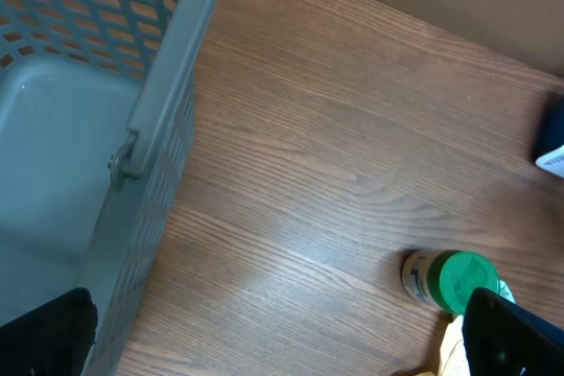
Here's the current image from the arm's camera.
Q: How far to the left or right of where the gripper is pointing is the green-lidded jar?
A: right by 156 millimetres
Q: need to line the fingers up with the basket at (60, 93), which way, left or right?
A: left
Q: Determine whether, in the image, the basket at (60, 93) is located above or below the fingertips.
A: above
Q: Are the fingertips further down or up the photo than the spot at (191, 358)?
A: up
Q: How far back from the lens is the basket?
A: 420 millimetres
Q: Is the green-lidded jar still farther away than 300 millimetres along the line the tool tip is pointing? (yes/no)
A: no
